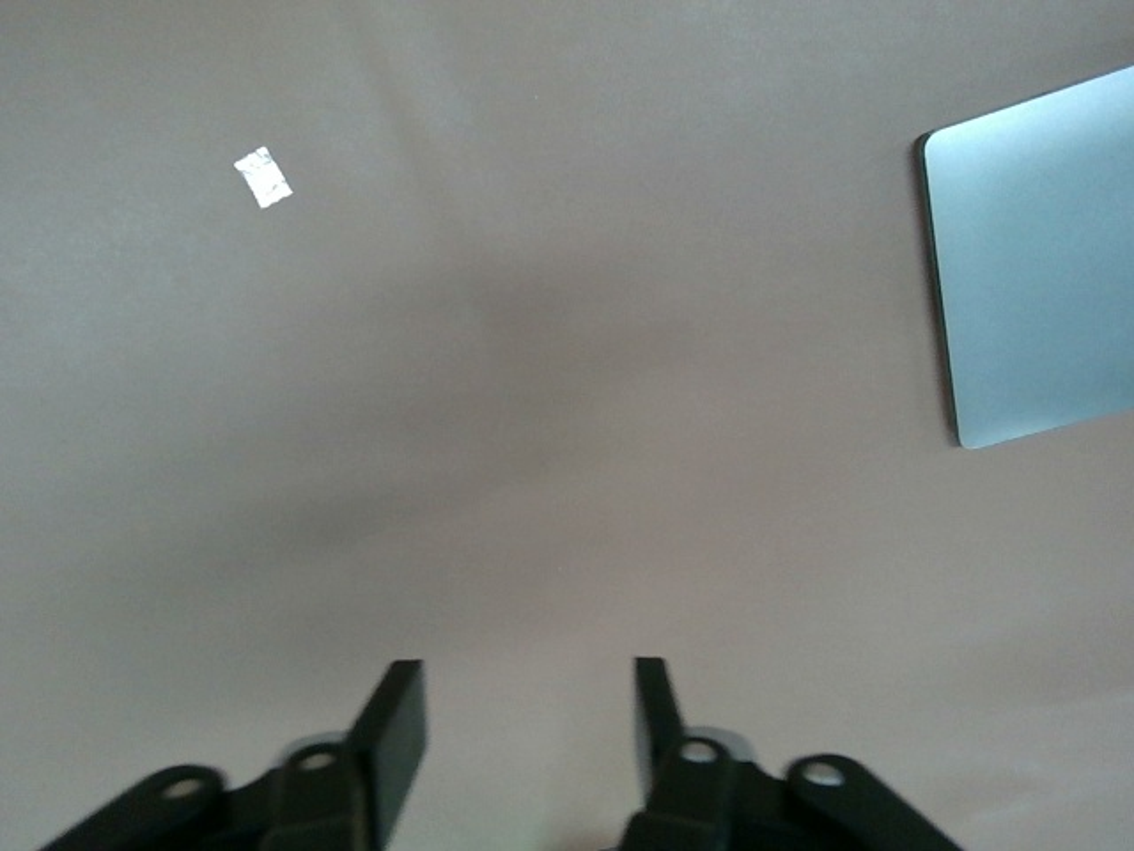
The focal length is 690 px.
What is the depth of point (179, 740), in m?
0.60
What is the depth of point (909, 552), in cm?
50.7
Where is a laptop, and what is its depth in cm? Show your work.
Position in the image: (1035, 265)
Endpoints: (1024, 102), (1059, 428)
Span in pixels = sqrt((1059 - 1024)**2 + (428 - 102)**2) = 328 px
Physical span ~ 21.1 cm
Distance from the camera = focal length * physical span / span in pixels = 690 * 21.1 / 328 = 44.4 cm
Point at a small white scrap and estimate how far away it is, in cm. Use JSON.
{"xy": [264, 179], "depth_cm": 41.5}
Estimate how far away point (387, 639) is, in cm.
54.7
